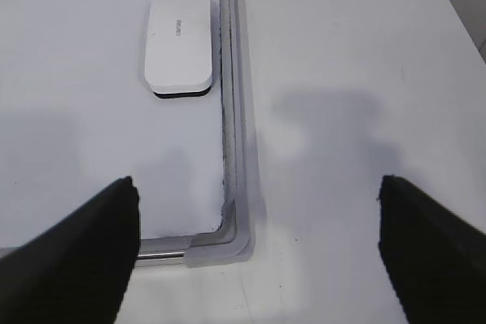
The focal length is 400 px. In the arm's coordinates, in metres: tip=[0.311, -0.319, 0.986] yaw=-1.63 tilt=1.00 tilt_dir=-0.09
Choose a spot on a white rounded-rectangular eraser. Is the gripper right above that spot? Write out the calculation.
White rounded-rectangular eraser: pixel (177, 54)
Spot straight below the gripper: (240, 304)
Gap right in the picture ≈ -0.062 m
Gap up in the picture ≈ 0.211 m
Picture right, in the arm's axes = (cos(yaw), sin(yaw)) = (cos(-1.63), sin(-1.63)) = (-0.059, -0.998)
Picture up, in the arm's axes = (-sin(yaw), cos(yaw)) = (0.998, -0.059)
Move = gap right × picture right + gap up × picture up = -0.062 × (-0.059, -0.998) + 0.211 × (0.998, -0.059) = (0.214, 0.049) m
Target = tip + move = (0.311, -0.319) + (0.214, 0.049) = (0.525, -0.270) m
Distance to move = √(0.214² + 0.049²) = 0.220 m
Lined up (within 0.02 m)? 0.220 ≥ 0.02, so no
